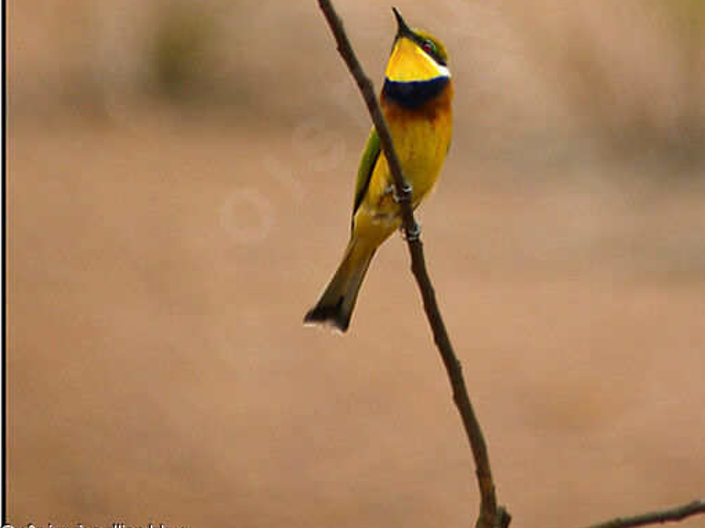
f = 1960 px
camera-to-small side twig at pixel column 689, row 512 distance: 91.0 centimetres
the small side twig at pixel column 689, row 512 ↔ the yellow-throated bird at pixel column 415, row 154 distance: 21.6 centimetres
depth reading for the yellow-throated bird at pixel column 415, row 154: 97.6 centimetres
